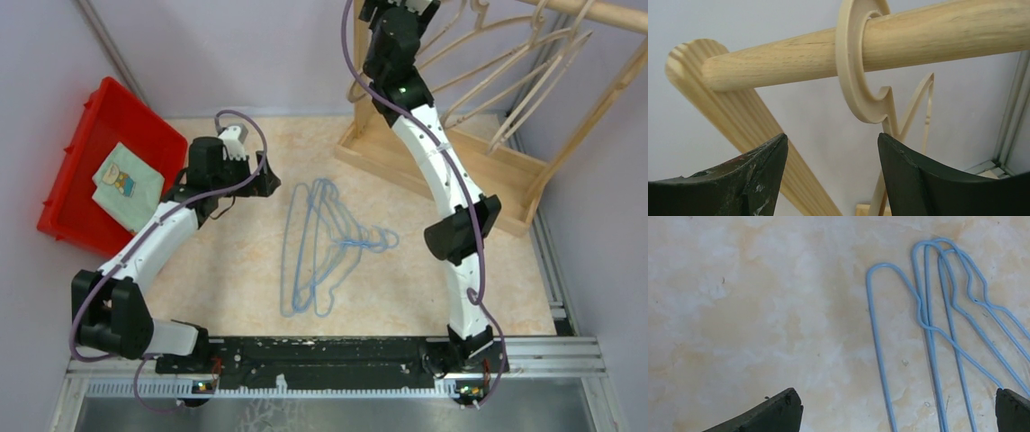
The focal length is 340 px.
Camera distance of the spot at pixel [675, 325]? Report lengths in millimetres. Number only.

301

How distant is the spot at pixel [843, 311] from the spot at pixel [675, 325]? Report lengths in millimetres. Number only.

139

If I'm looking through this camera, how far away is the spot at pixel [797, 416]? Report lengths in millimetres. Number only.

148

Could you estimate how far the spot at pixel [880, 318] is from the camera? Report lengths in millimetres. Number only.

324

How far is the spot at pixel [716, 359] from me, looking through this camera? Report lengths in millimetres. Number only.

299

